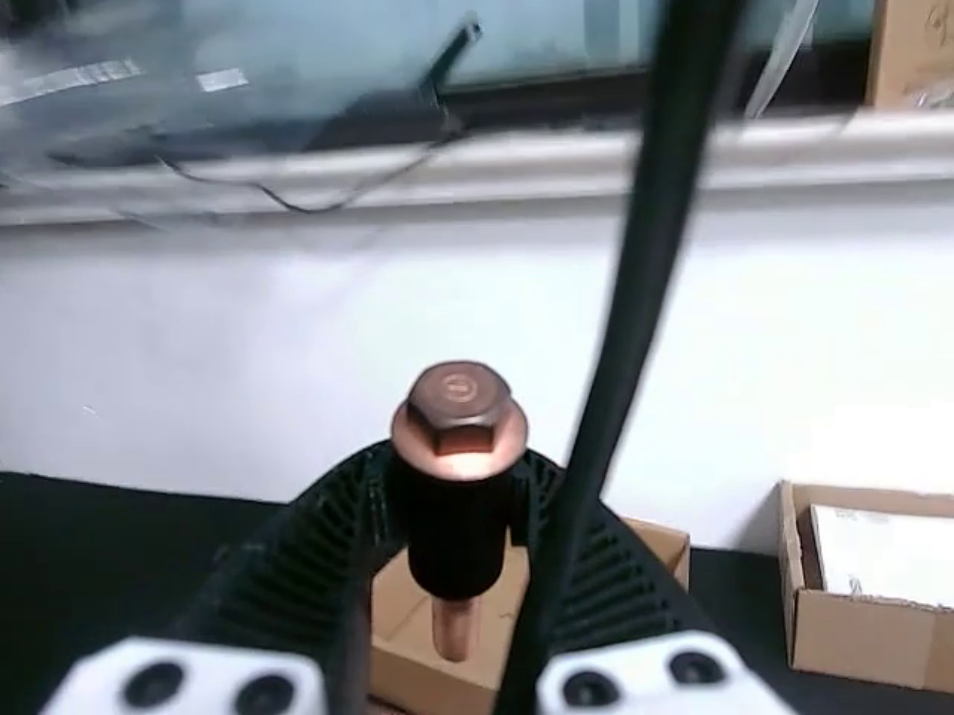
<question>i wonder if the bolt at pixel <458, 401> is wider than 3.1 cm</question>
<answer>No</answer>
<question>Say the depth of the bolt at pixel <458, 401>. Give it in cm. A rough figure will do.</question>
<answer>Approx. 11 cm</answer>
